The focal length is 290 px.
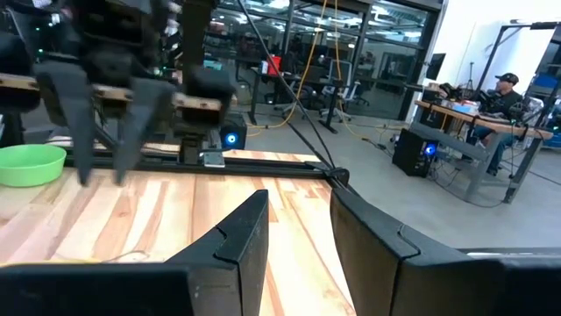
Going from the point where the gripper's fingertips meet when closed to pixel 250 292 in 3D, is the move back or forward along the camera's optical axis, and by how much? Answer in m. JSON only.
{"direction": "back", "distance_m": 0.037}

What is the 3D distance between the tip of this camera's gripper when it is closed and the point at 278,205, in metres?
0.521

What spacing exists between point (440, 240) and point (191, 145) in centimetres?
221.7

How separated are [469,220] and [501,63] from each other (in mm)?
2354

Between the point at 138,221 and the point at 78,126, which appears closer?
the point at 78,126

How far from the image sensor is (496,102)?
3378 mm

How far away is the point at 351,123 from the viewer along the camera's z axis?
5.326 m

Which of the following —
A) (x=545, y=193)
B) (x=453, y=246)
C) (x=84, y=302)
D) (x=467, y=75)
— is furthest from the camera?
(x=467, y=75)

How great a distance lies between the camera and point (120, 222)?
0.483 m

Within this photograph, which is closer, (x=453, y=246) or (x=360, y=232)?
(x=360, y=232)

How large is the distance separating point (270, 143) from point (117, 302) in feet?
11.452

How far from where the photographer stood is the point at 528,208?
3052 mm

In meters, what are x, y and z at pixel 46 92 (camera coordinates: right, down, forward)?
(-0.157, -0.043, 0.190)

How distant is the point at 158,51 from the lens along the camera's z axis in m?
0.223

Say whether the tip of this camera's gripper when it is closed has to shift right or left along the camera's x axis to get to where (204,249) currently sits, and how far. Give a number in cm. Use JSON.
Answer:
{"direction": "left", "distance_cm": 2.7}

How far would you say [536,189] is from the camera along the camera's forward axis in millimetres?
3669

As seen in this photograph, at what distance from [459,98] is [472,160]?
0.775m

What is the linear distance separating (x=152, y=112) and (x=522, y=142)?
4153 millimetres

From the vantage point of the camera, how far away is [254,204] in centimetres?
9.2

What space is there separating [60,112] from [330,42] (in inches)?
202.80

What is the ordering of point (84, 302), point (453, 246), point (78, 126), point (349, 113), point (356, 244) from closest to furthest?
1. point (84, 302)
2. point (356, 244)
3. point (78, 126)
4. point (453, 246)
5. point (349, 113)

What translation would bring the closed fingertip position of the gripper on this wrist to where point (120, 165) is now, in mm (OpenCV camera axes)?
(-115, -13, 79)

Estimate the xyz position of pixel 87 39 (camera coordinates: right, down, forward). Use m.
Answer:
(-0.136, -0.083, 0.200)

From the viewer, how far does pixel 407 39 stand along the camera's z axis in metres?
5.101

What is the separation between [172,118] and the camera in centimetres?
24.3

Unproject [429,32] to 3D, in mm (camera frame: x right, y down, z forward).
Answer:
(2700, -2209, 5064)

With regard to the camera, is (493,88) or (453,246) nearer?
(453,246)
